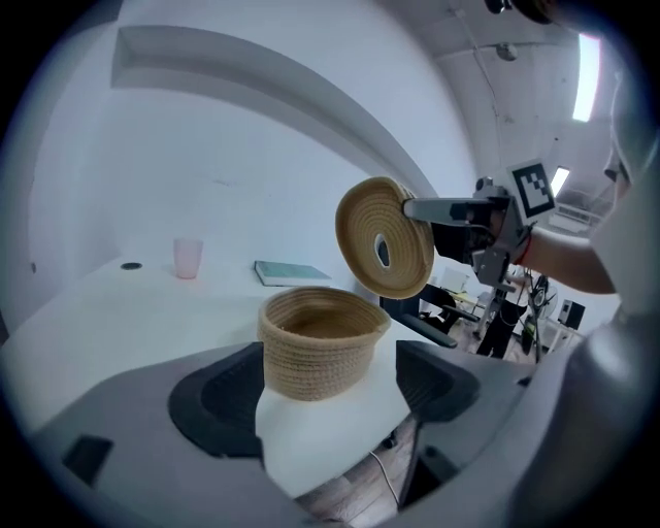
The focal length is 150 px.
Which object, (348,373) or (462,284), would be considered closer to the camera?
(348,373)

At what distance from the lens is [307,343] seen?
0.123 meters

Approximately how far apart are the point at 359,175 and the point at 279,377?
2.823 ft

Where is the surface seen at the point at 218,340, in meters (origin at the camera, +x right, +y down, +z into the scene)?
(-0.175, 0.120, 0.194)

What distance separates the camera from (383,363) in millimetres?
238

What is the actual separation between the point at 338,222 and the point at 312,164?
0.477 metres

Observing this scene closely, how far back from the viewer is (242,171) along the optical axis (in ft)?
1.468

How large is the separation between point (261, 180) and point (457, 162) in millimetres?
1973

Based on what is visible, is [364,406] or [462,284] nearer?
[364,406]

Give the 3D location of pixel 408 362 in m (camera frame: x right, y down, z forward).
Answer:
(0.039, 0.050, 0.065)

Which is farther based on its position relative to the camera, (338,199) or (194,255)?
(338,199)

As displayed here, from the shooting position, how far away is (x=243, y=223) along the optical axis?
503 mm

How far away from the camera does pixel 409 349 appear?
67 mm

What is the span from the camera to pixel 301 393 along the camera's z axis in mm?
142

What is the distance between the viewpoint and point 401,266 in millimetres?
226

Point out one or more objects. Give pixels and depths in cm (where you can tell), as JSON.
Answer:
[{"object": "lid", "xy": [386, 236]}, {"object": "basket", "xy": [321, 340], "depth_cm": 12.7}]

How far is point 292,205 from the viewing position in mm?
591

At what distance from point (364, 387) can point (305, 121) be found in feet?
2.761
